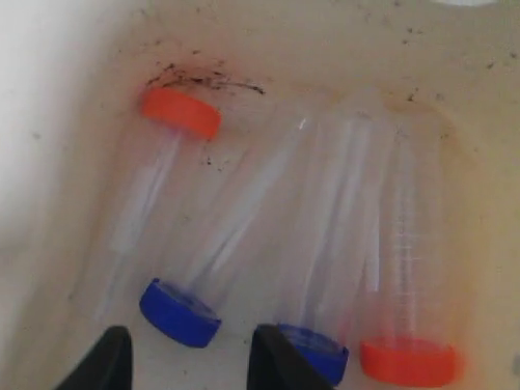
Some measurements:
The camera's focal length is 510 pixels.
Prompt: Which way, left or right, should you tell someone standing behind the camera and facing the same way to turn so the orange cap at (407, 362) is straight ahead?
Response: right

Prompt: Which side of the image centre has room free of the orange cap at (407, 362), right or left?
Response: left

